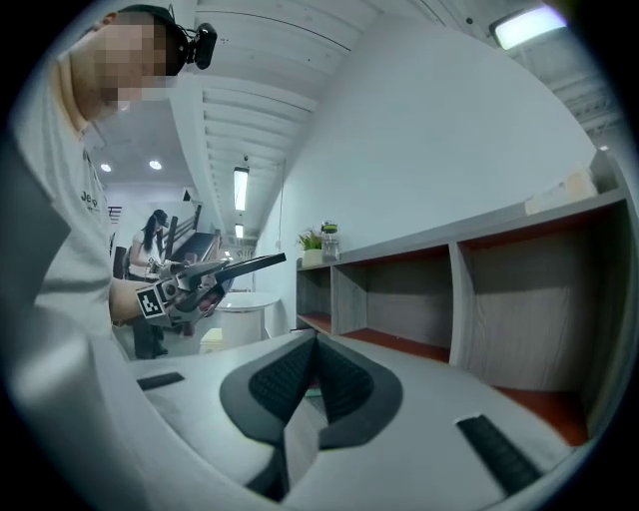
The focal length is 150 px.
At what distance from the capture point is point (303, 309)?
2.212 ft

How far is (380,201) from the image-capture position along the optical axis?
449 millimetres

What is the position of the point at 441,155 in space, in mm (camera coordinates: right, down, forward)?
(294, -243, 265)

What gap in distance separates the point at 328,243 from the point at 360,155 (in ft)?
1.27

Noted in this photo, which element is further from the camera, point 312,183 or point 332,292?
point 312,183

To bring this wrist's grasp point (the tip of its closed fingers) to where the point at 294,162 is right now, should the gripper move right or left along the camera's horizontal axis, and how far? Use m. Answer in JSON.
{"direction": "left", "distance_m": 0.270}

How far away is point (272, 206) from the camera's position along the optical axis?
229.5 centimetres

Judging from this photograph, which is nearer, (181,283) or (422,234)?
(181,283)

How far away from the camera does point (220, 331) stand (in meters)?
1.13

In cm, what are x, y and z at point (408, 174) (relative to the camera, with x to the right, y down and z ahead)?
(24.7, -22.7, 35.5)

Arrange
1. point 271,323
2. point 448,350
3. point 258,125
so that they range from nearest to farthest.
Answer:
point 448,350, point 258,125, point 271,323

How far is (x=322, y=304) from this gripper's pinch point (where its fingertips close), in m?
0.62

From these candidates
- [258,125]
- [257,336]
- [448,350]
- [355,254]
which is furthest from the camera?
[258,125]

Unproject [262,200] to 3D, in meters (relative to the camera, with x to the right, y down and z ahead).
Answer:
(-1.178, -1.125, 2.848)

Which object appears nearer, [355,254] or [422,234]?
[422,234]

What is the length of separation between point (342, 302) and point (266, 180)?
8.169 ft

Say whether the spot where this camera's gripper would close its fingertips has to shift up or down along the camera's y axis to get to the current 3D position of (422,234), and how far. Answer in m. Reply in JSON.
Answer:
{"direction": "up", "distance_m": 0.104}

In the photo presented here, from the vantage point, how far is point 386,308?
396 mm

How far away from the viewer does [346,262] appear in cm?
37.6

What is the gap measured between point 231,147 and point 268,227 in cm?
133.1

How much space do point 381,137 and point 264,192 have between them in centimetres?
259.5

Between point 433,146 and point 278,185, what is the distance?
2104mm

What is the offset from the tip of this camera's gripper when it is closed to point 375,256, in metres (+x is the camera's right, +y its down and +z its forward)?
(0.118, -0.050, 0.185)

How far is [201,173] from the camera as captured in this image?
160.7 centimetres

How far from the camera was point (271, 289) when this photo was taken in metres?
1.89

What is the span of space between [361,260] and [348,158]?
53.0 cm

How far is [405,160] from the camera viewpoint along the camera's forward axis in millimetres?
360
